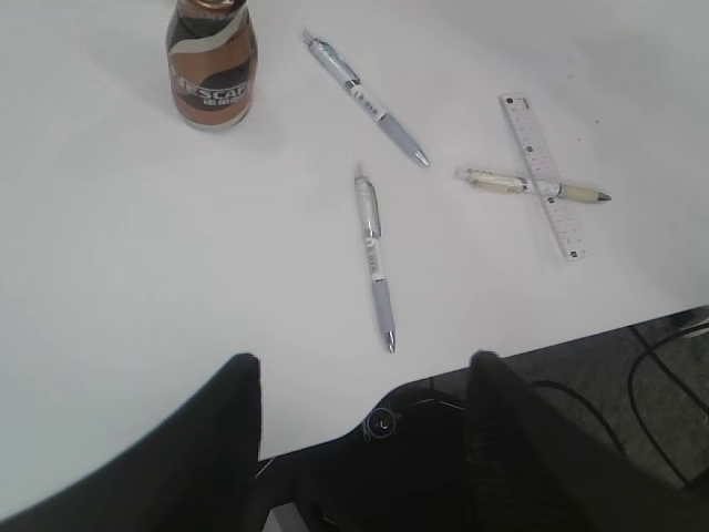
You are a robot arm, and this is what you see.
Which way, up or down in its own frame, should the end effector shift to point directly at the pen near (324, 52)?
Up.
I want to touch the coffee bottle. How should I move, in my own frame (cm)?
Left 8.7 centimetres, up 6.9 centimetres, forward 23.4 centimetres.
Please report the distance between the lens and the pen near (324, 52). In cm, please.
44.5 centimetres.
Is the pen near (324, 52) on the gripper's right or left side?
Left.
